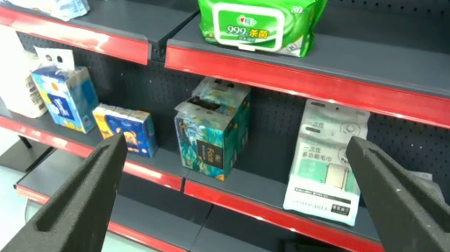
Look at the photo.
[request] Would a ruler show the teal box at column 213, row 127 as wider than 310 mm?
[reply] no
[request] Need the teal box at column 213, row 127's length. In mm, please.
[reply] 204 mm end to end.
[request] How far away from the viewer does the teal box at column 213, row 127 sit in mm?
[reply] The depth is 646 mm.
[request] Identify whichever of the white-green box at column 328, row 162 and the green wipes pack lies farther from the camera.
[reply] The white-green box, by depth.
